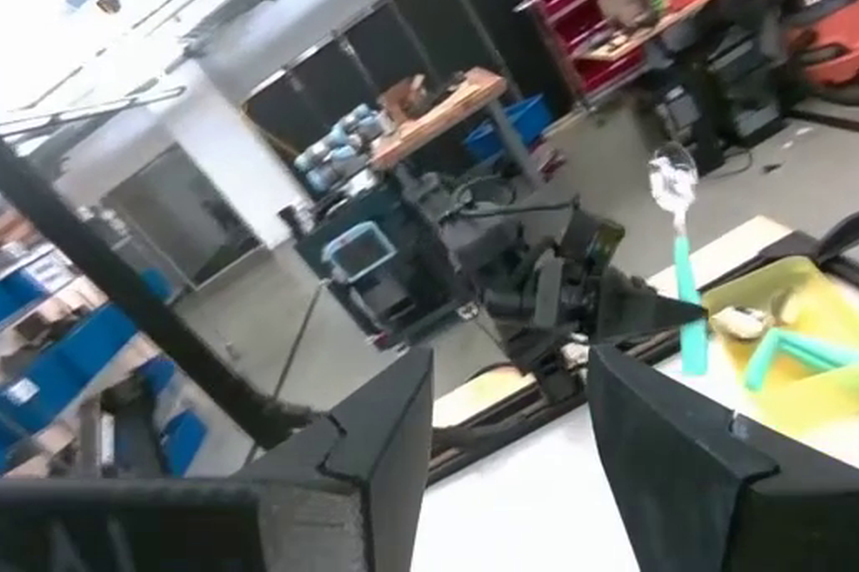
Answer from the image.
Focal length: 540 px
How far to the side of the end effector does the teal handle at (694, 330) lie? Report lengths in cm.
Answer:
17.8 cm right
How much more must the gripper move forward for its fingers to be level with the teal handle at (694, 330)? Report lengths in cm.
Answer:
29.0 cm
